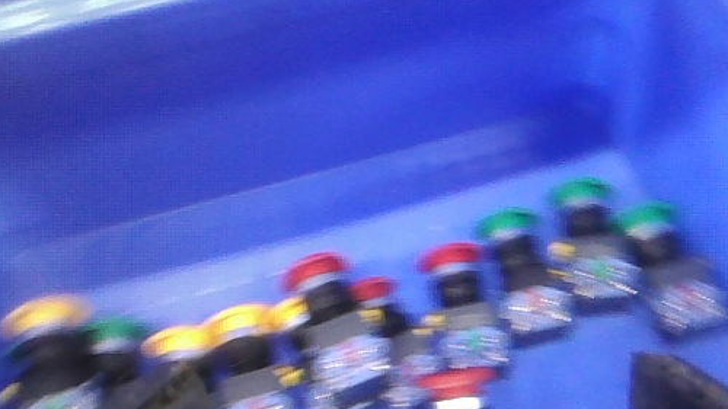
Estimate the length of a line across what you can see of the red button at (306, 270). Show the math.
True size ≈ 3.3 cm
Edge pixels: (284, 279), (341, 257)
Apparent size = √((341 − 284)² + (279 − 257)²) = 61 px
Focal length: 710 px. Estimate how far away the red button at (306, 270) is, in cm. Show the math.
Depth = focal length × true size ÷ apparent size = 710 × 3.3 ÷ 61 = 38.4 cm
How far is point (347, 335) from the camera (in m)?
0.360
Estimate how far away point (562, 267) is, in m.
0.418
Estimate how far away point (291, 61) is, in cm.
38.8
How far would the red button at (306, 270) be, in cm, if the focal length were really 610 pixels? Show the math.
Depth = focal length × true size ÷ apparent size = 610 × 3.3 ÷ 61 = 33.0 cm
